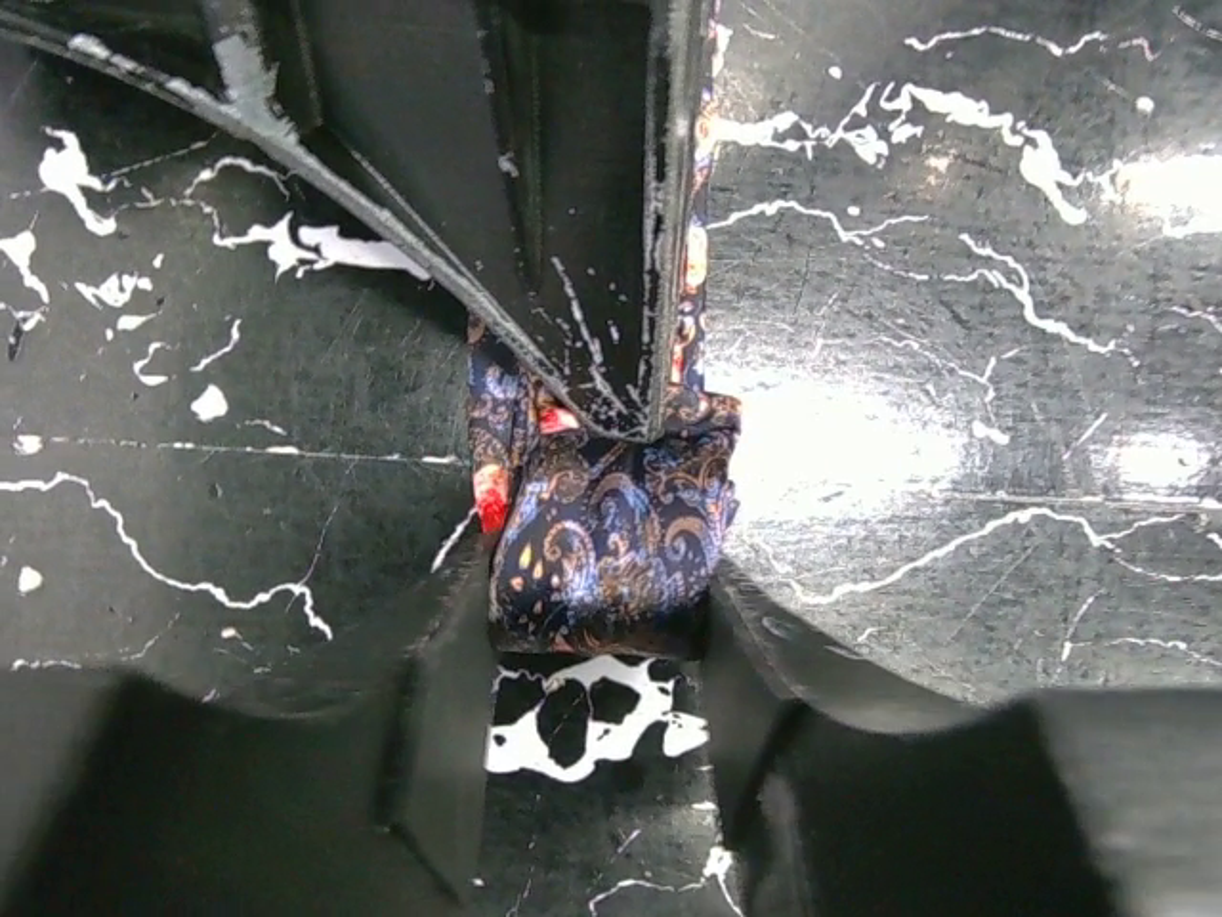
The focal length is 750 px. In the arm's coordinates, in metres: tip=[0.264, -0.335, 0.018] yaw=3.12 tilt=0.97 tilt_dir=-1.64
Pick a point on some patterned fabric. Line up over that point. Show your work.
Patterned fabric: at (608, 526)
Where the gripper would land: (604, 562)
Gap right in the image ≈ -0.001 m
Gap up in the image ≈ 0.007 m
Image right, in the arm's axes = (cos(yaw), sin(yaw)) = (cos(3.12), sin(3.12)) = (-1.000, 0.022)
Image up, in the arm's axes = (-sin(yaw), cos(yaw)) = (-0.022, -1.000)
Move = gap right * image right + gap up * image up = -0.001 * (-1.000, 0.022) + 0.007 * (-0.022, -1.000) = (0.001, -0.007) m
Target = tip + move = (0.264, -0.335) + (0.001, -0.007) = (0.265, -0.342) m
Distance to move = sqrt(0.001^2 + (-0.007)^2) = 0.007 m
Lined up already (within 0.02 m)? 0.007 < 0.02, so yes
